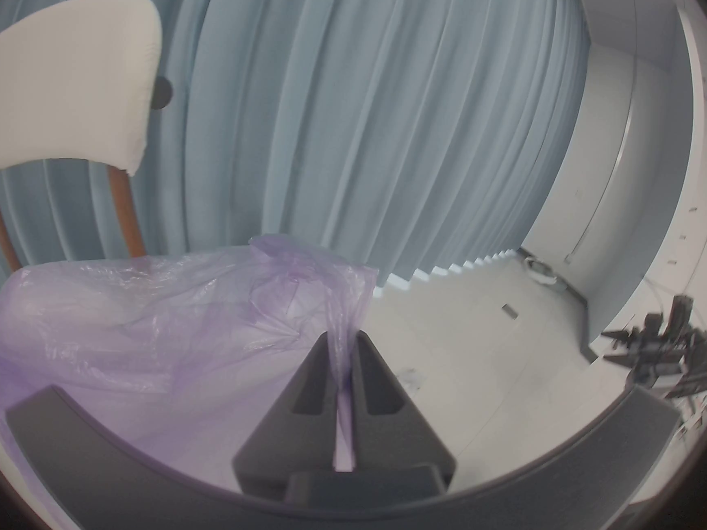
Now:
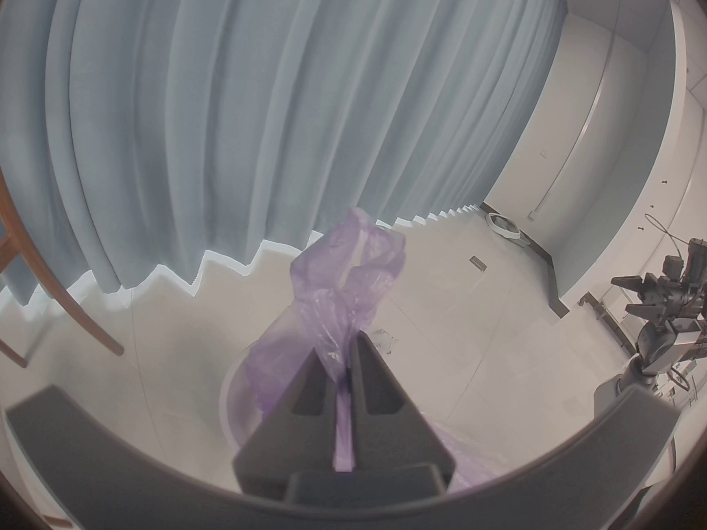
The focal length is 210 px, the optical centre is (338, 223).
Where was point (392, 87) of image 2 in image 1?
[431, 163]
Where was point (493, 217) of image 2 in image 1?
[530, 262]
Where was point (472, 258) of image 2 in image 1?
[504, 306]
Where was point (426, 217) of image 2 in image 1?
[462, 265]
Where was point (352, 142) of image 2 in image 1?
[397, 208]
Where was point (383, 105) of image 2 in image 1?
[423, 178]
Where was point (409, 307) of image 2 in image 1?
[440, 351]
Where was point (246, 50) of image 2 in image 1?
[319, 145]
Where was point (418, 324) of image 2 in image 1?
[447, 366]
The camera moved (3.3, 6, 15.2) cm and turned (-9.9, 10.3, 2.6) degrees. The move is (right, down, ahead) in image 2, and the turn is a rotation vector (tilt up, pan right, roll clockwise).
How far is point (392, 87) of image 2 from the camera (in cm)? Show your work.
Match in image 1: (431, 163)
Lens distortion: too large to triangulate
Depth ≈ 56.2 cm
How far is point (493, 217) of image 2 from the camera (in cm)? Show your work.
Match in image 1: (530, 262)
Lens distortion: too large to triangulate
Depth ≈ 197.9 cm
